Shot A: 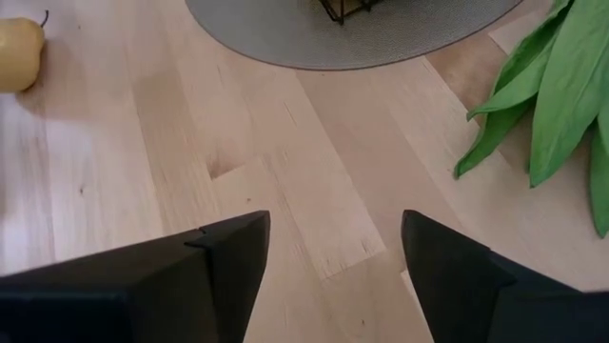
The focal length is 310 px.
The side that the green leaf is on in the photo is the right.
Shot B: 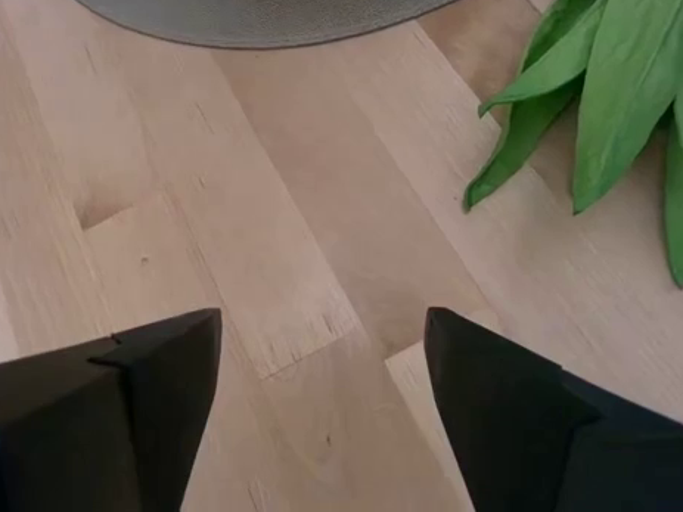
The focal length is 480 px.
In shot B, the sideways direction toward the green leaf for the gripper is right.
